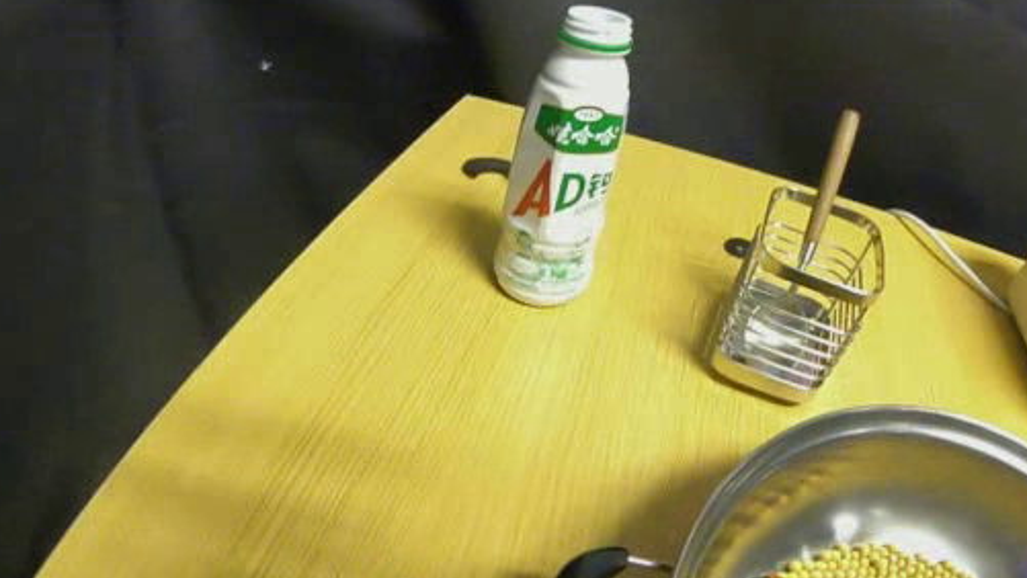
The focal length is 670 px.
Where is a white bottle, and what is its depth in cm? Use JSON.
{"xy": [577, 105], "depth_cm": 33.8}
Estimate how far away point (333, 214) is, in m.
0.77
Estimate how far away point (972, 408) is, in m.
0.43
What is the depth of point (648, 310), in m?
0.44
